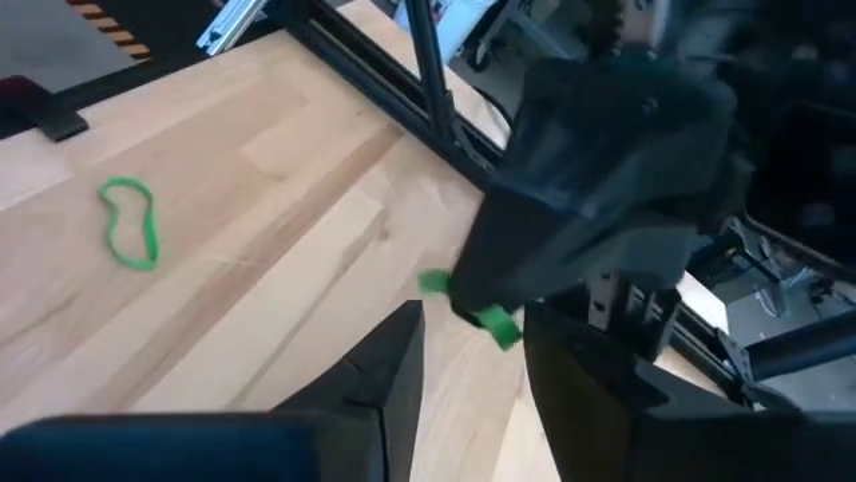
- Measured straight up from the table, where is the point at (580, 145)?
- Measured up from the table, the point at (580, 145) is at 25.6 centimeters.
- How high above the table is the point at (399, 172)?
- The point at (399, 172) is 0.0 centimeters above the table.
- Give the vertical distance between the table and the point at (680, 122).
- Measured up from the table, the point at (680, 122) is at 27.8 centimeters.
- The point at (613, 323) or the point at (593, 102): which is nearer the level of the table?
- The one that's lower is the point at (613, 323).
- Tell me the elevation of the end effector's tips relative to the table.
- To bring its tips level with the table, the hand must descend 22.7 centimeters.
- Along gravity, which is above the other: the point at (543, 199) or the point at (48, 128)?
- The one that's higher is the point at (543, 199).
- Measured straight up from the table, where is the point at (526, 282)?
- Relative to the table, the height of the point at (526, 282) is 23.7 centimeters.
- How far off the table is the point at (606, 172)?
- Measured up from the table, the point at (606, 172) is at 26.0 centimeters.
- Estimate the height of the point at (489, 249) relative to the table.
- Relative to the table, the height of the point at (489, 249) is 23.5 centimeters.
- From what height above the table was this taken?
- The camera is 30.7 centimeters above the table.
